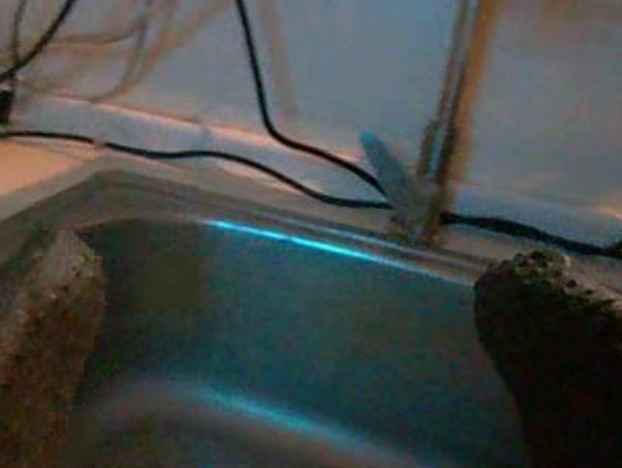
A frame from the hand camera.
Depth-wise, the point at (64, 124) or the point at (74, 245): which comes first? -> the point at (74, 245)
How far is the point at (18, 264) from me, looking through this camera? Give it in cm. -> 8.1 centimeters
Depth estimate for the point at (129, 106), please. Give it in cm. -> 58.6 centimeters
